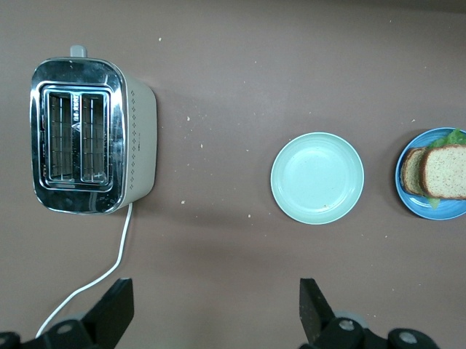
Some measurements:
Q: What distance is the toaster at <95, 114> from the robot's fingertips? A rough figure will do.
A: 41 centimeters.
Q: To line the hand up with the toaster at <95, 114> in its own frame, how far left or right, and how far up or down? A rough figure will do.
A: 23 centimeters to the left, 14 centimeters up.
